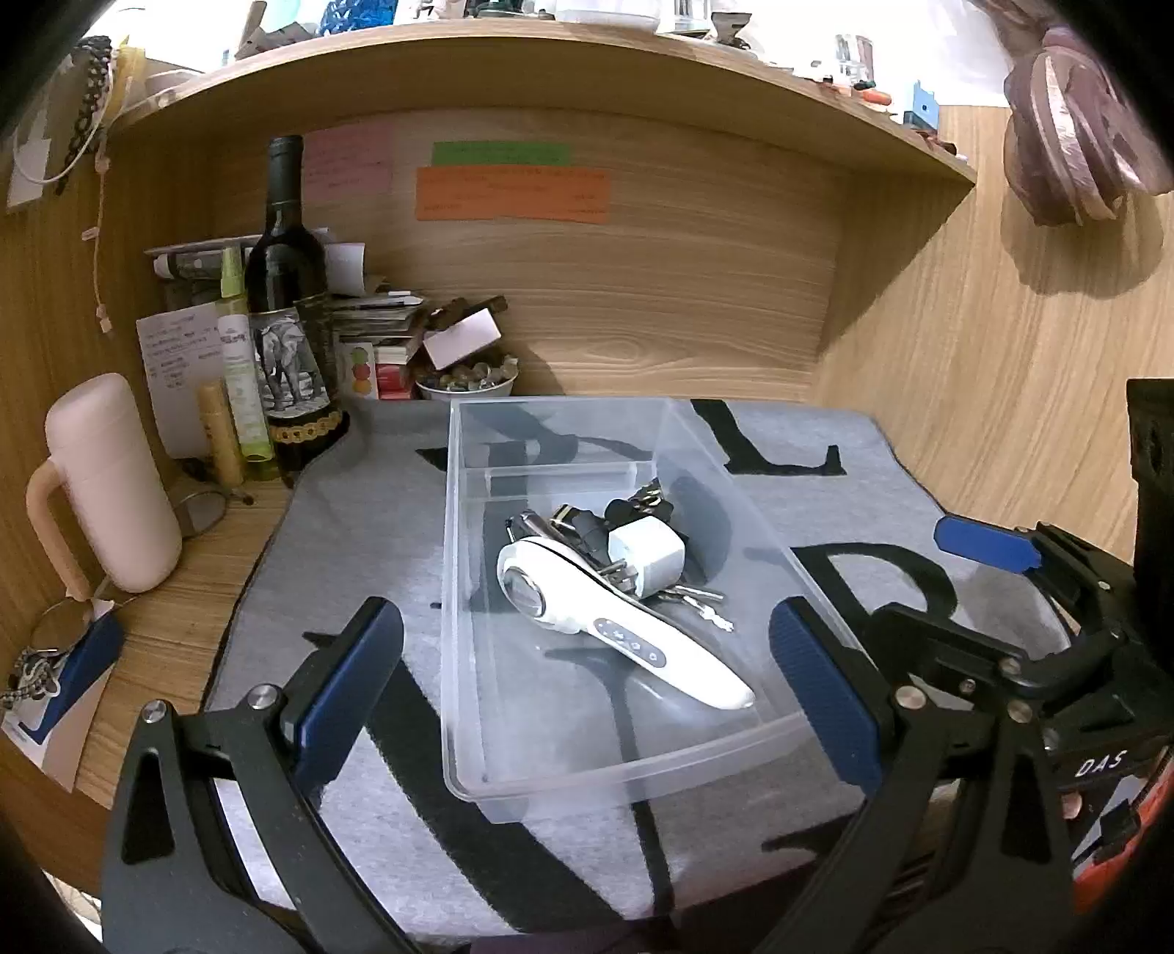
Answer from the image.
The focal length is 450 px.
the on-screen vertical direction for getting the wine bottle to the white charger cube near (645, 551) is down
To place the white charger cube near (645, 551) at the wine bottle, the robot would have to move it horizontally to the left in the image.
